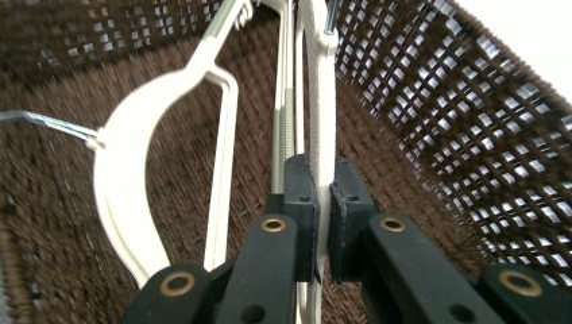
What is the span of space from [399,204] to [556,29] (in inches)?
14.71

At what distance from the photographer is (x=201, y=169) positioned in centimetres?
22.9

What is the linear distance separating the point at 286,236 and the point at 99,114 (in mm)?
235

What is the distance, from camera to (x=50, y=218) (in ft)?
0.566

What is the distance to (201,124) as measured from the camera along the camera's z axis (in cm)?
24.6

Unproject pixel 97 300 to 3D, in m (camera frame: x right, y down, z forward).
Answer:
(-0.114, 0.084, 0.175)

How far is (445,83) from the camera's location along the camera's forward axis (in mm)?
195

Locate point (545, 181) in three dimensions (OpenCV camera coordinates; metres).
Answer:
(0.150, 0.011, 0.168)

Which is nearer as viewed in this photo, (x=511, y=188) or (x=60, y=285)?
(x=60, y=285)

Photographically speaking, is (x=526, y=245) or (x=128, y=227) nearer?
(x=128, y=227)

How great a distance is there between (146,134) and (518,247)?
246 mm

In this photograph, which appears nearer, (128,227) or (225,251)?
(128,227)

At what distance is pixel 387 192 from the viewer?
0.240 m

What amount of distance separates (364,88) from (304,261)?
223 millimetres

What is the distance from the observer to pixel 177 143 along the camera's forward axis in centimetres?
23.5

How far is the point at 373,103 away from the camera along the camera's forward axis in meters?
0.268

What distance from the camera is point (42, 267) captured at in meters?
0.143

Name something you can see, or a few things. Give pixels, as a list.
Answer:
- hanger [317,101]
